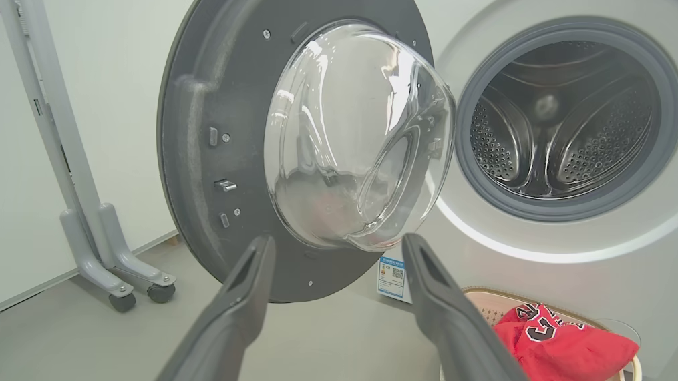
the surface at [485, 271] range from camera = 64.2 centimetres.
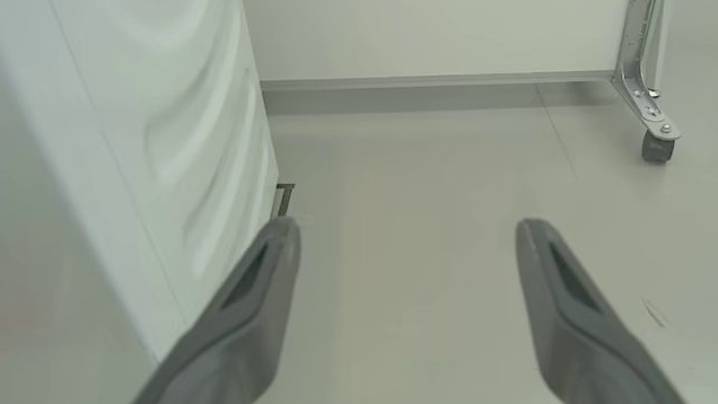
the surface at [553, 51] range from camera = 89.9 centimetres.
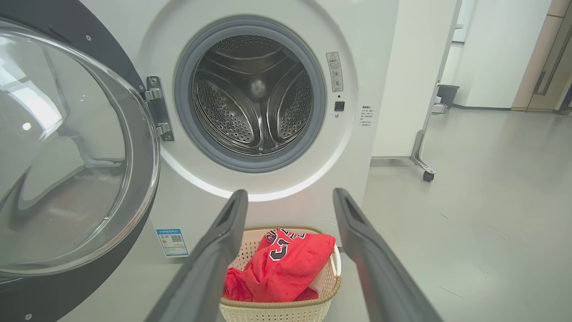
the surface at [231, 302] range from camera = 42.0 centimetres.
